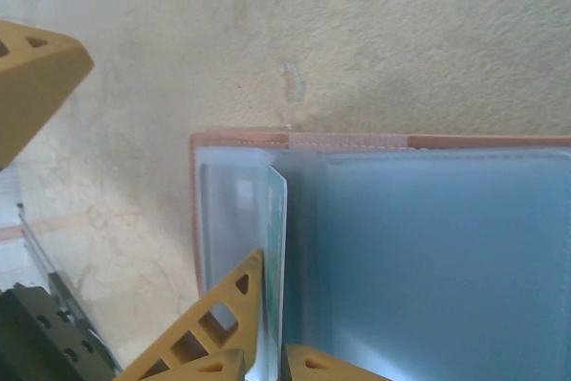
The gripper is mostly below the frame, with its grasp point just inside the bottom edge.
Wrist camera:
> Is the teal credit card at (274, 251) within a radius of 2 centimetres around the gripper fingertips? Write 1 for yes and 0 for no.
0
